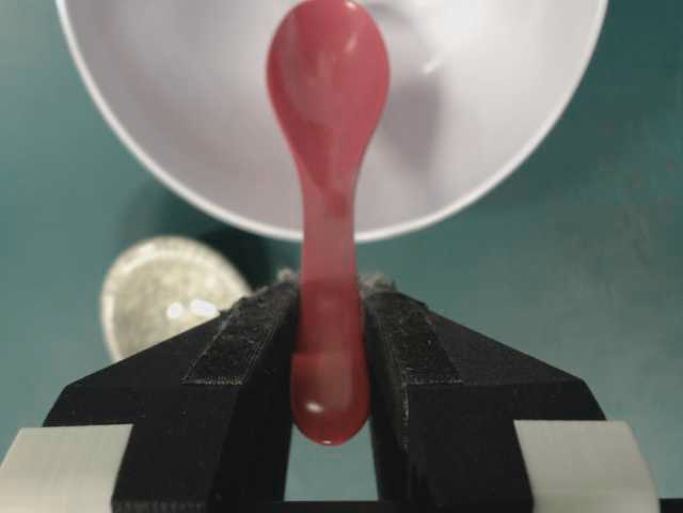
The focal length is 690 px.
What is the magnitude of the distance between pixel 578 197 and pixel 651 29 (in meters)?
0.064

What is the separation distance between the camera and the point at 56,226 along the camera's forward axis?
299 millimetres

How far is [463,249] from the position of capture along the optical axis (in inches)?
10.93

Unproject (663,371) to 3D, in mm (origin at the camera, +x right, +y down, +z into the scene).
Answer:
(132, 42, 281)

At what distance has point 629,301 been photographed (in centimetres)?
27.5

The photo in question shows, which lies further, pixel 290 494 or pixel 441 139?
pixel 290 494

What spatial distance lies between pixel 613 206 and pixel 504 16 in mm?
88

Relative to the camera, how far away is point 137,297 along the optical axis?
279mm

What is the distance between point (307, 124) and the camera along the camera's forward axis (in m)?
0.180

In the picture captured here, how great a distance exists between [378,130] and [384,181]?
0.025 meters

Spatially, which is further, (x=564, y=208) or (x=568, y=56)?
(x=564, y=208)

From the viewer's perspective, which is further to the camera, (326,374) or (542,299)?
(542,299)

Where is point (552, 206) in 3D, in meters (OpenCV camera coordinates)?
(0.083, -0.023, 0.268)

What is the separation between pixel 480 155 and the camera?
0.210 metres

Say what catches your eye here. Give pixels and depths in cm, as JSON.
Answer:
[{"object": "bowl", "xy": [503, 119], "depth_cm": 21.2}, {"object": "speckled dish", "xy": [161, 294], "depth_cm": 28.1}, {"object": "spoon", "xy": [326, 139], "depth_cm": 17.8}]

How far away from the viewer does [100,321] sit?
309 millimetres

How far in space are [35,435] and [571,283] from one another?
0.235 metres

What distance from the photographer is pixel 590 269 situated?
27.3 cm
